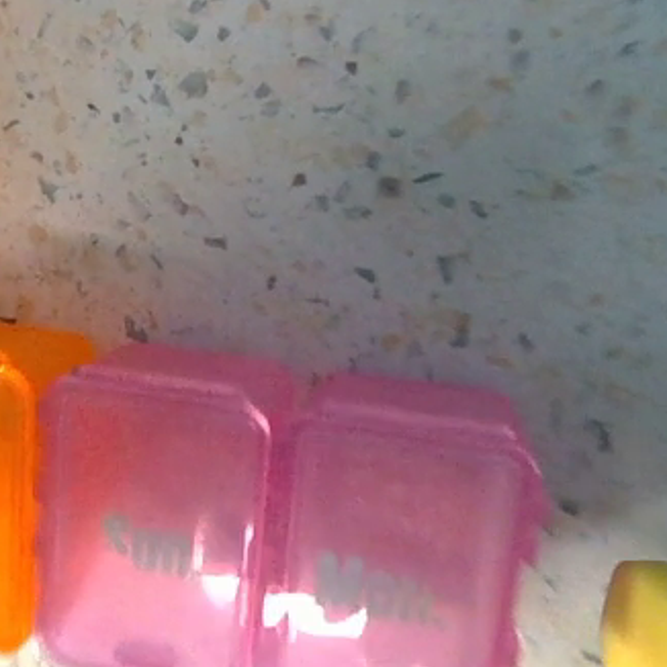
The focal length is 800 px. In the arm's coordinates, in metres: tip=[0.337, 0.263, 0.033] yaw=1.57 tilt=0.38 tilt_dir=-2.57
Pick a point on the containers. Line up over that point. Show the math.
Containers: pixel (187, 547)
Where the gripper would land: (262, 604)
Offset right in the image ≈ -0.009 m
Offset up in the image ≈ 0.006 m
Image right, in the arm's axes = (cos(yaw), sin(yaw)) = (cos(1.57), sin(1.57)) = (0.001, 1.000)
Image up, in the arm's axes = (-sin(yaw), cos(yaw)) = (-1.000, 0.001)
Move = offset right * image right + offset up * image up = -0.009 * (0.001, 1.000) + 0.006 * (-1.000, 0.001) = (-0.006, -0.009) m
New position = tip + move = (0.337, 0.263) + (-0.006, -0.009) = (0.331, 0.254) m
Distance to move = sqrt((-0.006)^2 + (-0.009)^2) = 0.011 m
Lined up before the move (within 0.02 m)? 0.011 < 0.02, so yes
